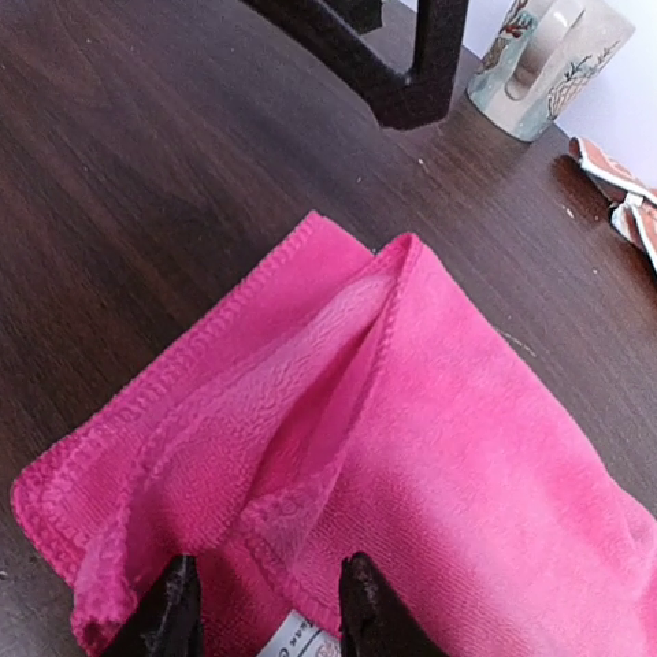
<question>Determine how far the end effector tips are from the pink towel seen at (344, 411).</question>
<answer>4.8 cm</answer>
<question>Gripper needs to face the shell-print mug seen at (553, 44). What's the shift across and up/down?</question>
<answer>17.6 cm right, then 16.1 cm up</answer>
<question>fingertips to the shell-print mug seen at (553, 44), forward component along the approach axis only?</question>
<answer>20.0 cm</answer>
